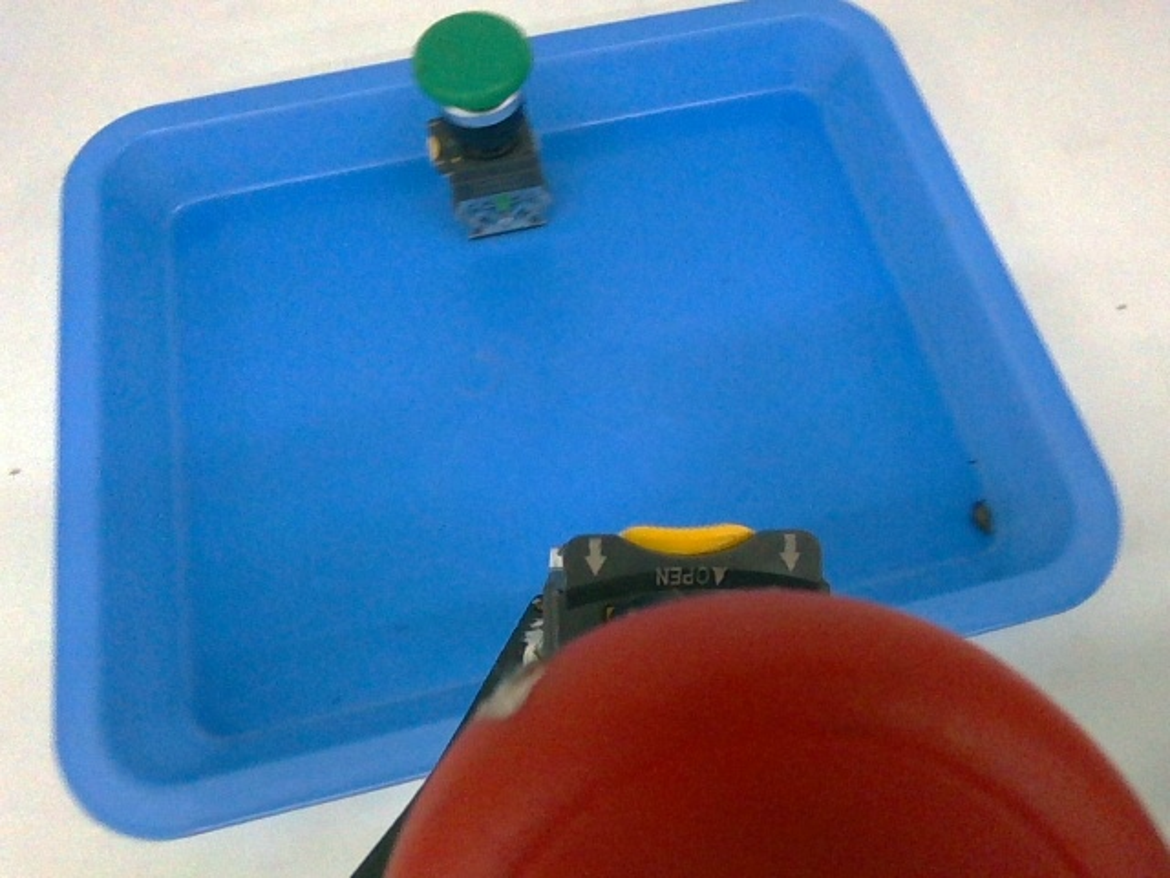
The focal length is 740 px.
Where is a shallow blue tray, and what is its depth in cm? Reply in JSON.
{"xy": [128, 551], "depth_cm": 23.5}
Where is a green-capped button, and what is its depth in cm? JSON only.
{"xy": [476, 101], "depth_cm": 22.6}
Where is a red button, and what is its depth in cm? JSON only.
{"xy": [787, 752], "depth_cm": 6.1}
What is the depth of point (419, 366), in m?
0.27
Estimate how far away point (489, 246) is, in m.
0.29
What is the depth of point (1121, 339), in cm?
28.6
